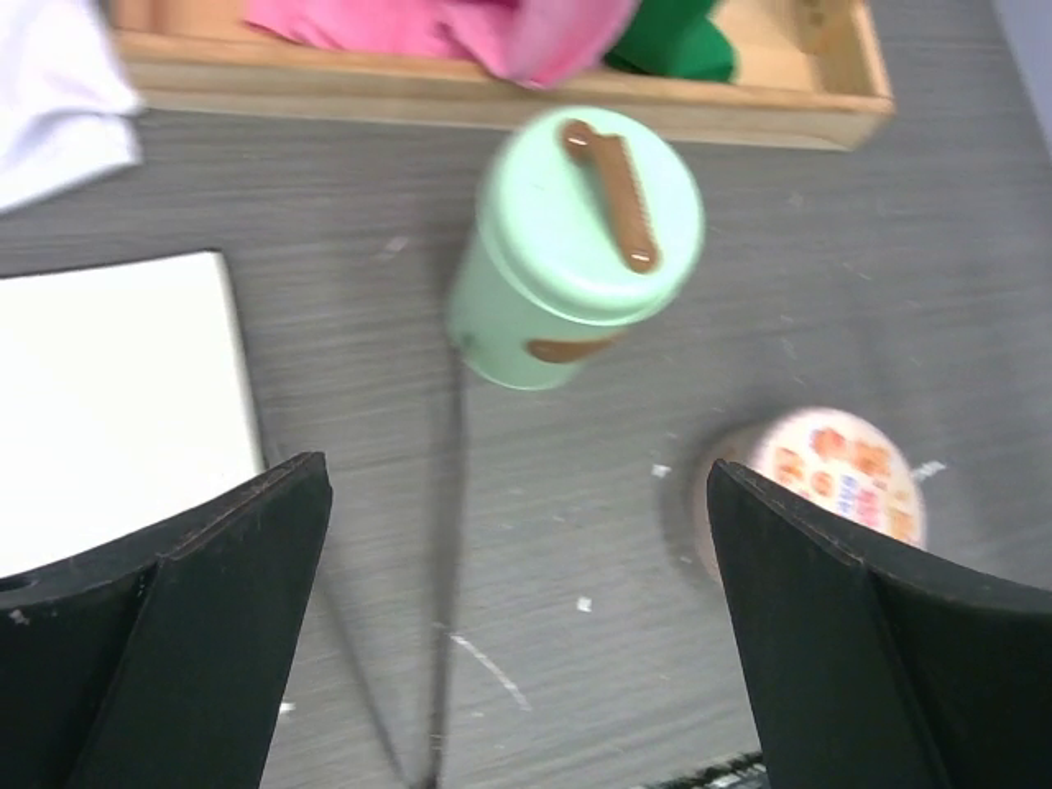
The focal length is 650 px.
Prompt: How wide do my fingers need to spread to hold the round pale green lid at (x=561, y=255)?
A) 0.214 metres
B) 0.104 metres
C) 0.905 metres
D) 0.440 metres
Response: B

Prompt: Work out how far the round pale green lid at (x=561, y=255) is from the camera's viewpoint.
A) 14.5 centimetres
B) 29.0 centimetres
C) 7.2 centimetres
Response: B

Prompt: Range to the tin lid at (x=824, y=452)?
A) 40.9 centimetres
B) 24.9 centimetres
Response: A

